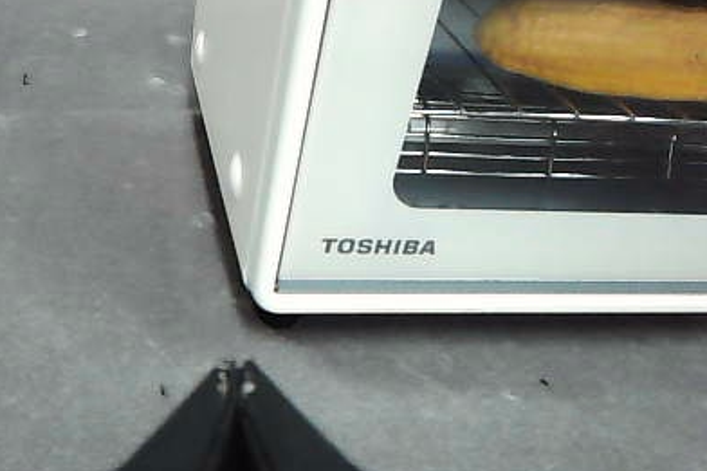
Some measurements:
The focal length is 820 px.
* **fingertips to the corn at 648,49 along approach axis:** 152mm
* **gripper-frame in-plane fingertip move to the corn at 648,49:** 126mm right; 32mm up
